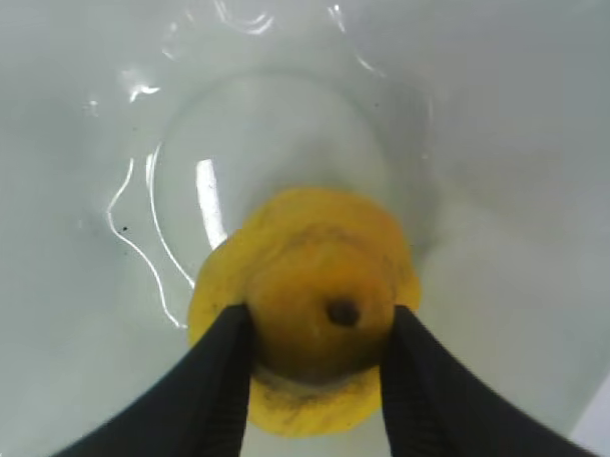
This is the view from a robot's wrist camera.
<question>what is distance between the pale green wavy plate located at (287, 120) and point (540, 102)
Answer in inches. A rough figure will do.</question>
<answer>3 in.</answer>
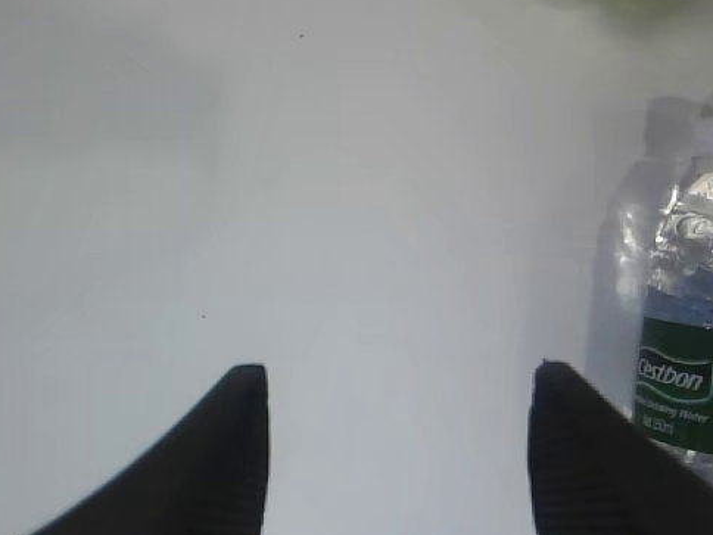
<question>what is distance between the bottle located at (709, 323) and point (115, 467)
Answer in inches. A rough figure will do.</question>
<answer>12 in.</answer>
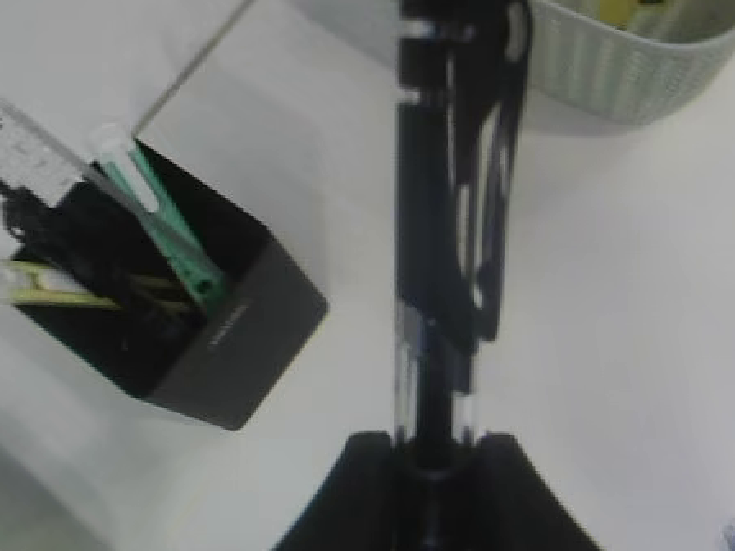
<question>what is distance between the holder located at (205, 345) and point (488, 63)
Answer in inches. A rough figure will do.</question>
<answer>9 in.</answer>
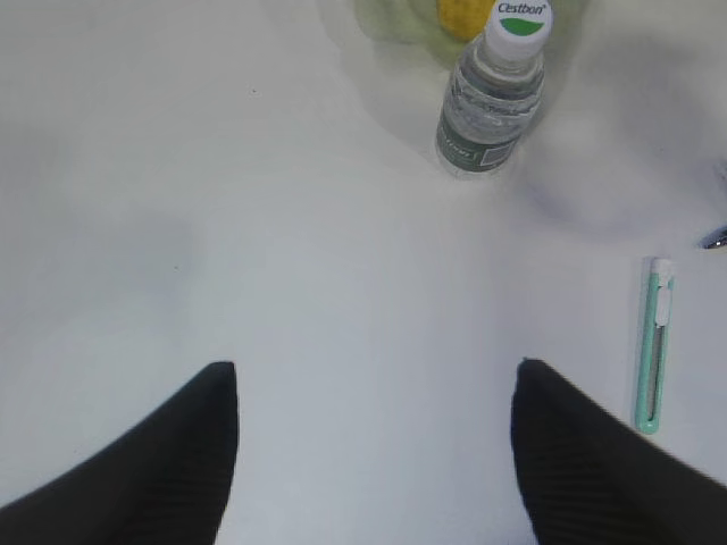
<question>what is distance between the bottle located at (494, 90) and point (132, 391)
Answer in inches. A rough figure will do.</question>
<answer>13 in.</answer>
